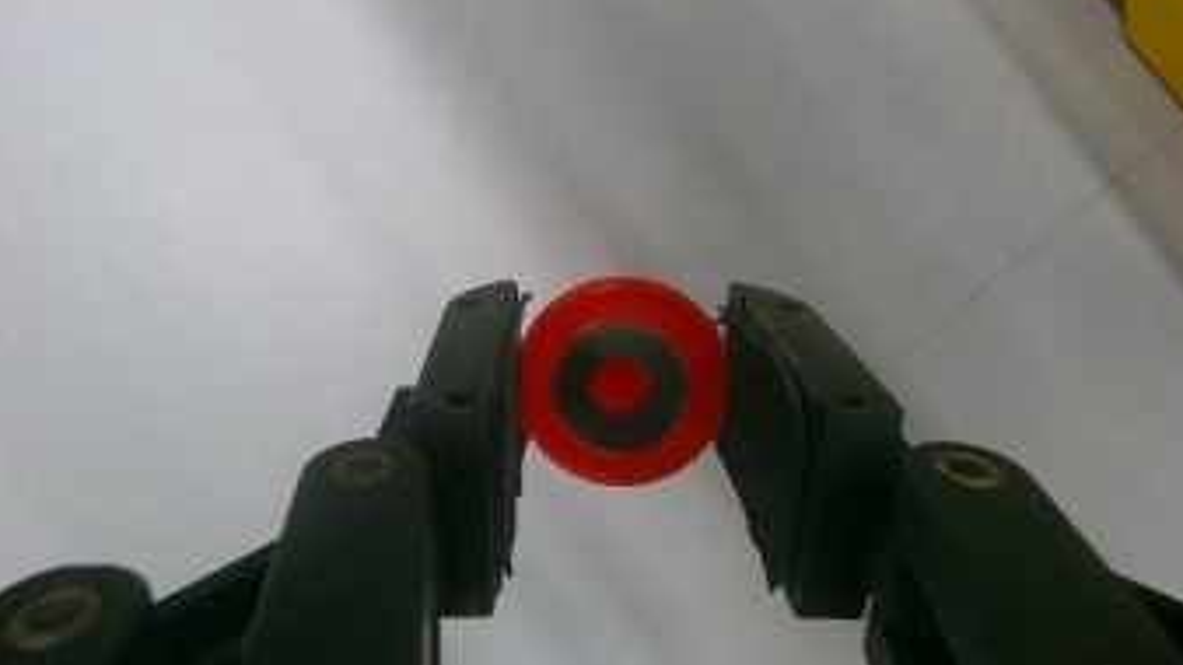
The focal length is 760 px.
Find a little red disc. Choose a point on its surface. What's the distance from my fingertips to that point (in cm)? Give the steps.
Where the fingertips would meet: at (621, 387), depth ≈ 11.2 cm
Little red disc: at (621, 344), depth ≈ 8.9 cm
Forward = object depth - fingertip depth = 8.9 - 11.2 = -2.3 cm
Right of the fingertips ≈ -0.2 cm
Down from the fingertips ≈ -0.7 cm
Straight-line distance = sqrt(forward^2 + right^2 + down^2) = sqrt((-2.3)^2 + (-0.2)^2 + (-0.7)^2) = 2.4 cm
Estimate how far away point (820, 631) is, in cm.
17.8
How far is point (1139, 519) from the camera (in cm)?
17.7
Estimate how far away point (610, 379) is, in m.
0.089
